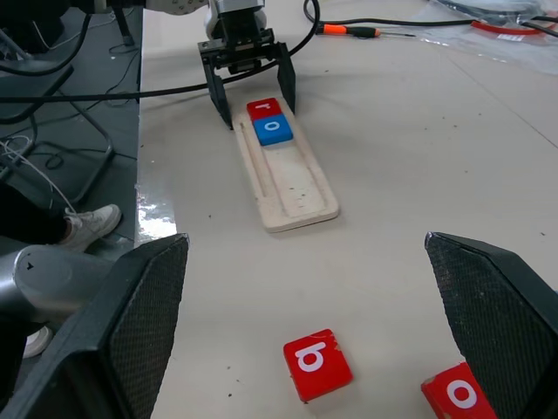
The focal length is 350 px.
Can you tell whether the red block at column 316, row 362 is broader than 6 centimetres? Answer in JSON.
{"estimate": false}

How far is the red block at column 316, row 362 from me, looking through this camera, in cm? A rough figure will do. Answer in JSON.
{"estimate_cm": 18}

